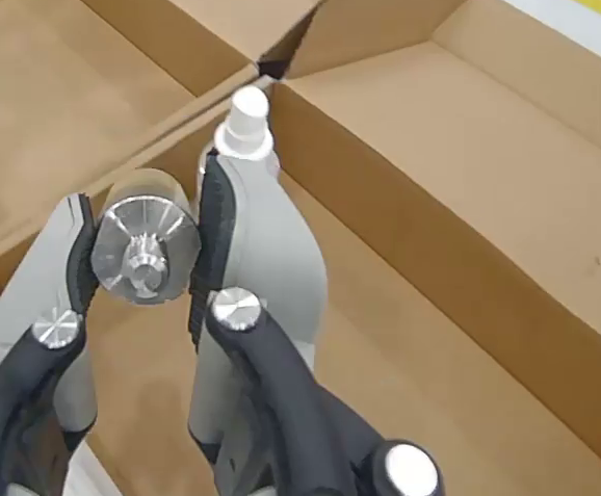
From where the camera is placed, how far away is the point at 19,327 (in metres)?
0.08

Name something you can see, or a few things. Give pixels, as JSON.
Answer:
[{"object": "short silver metal cylinder", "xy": [142, 250]}]

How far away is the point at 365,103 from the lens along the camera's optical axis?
1.083 ft

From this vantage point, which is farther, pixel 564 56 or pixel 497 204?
pixel 564 56

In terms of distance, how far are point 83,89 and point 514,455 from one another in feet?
1.22

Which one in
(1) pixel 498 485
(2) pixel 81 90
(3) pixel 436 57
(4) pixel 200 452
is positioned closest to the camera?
(4) pixel 200 452

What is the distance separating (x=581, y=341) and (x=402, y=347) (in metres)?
0.09

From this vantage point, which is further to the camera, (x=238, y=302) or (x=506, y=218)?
(x=506, y=218)

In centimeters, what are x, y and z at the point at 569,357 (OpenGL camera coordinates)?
(13.1, -5.4, -29.0)

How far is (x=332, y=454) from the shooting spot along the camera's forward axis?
2.90 inches

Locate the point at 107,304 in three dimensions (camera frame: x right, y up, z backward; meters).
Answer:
(-0.119, -0.036, -0.293)

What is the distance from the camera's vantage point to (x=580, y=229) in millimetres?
330

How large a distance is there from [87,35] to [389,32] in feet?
0.82

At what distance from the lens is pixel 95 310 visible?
290 millimetres

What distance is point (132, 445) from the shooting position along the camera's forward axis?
0.26 metres

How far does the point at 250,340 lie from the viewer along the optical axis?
0.288 ft

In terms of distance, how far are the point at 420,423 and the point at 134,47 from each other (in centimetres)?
34.5

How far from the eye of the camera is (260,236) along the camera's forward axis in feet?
0.34
